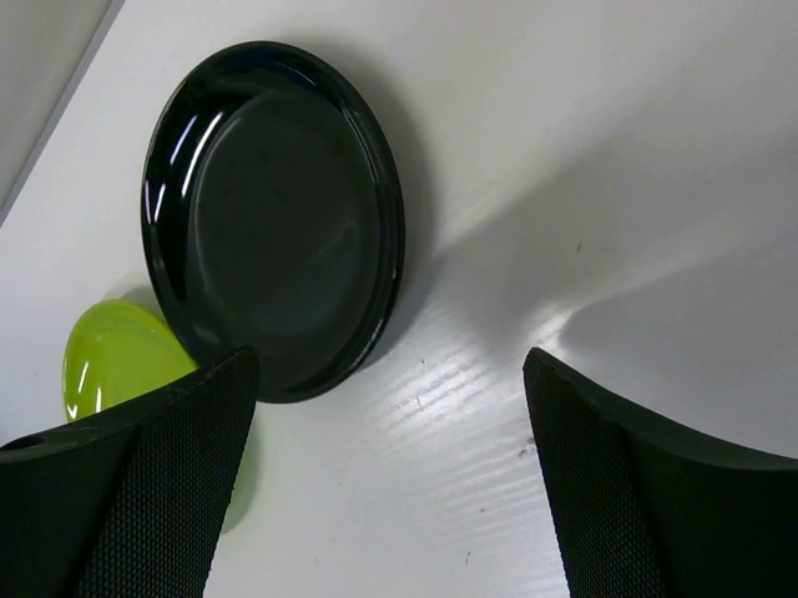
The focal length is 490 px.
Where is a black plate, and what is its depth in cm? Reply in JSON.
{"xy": [269, 212], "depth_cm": 21.6}
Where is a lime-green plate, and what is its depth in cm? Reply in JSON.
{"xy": [112, 361], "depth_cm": 29.1}
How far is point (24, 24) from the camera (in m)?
0.267
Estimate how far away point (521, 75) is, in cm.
16.0
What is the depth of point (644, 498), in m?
0.073
